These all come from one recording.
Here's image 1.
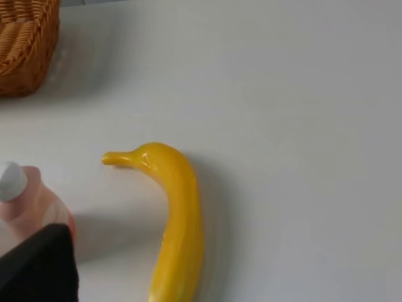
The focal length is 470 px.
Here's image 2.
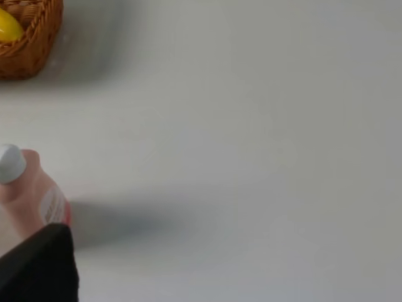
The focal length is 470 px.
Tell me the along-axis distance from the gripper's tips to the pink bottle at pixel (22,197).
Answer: 20.3 centimeters
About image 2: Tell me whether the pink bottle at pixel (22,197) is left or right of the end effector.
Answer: Left
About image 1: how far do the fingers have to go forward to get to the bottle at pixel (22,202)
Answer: 20.1 centimeters
